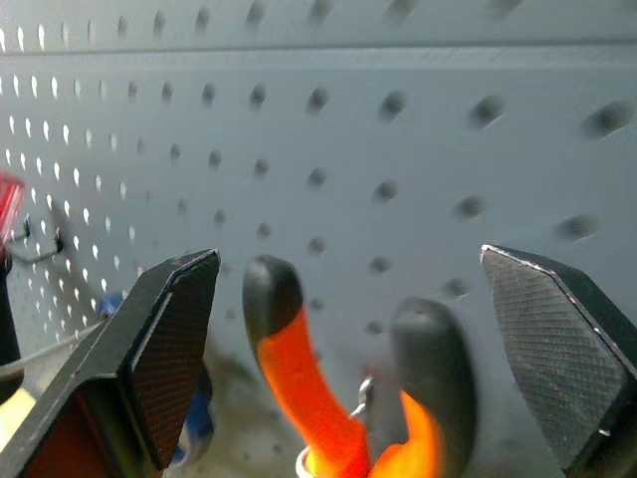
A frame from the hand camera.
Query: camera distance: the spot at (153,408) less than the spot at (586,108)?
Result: Yes
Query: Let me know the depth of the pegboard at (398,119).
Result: 11.6cm
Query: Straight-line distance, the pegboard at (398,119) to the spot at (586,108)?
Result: 4.6cm
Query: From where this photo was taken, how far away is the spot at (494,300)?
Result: 9.5cm
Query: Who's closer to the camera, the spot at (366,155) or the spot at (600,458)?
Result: The spot at (600,458)
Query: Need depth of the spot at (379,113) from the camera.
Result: 11.8cm
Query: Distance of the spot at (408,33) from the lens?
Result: 10.6cm
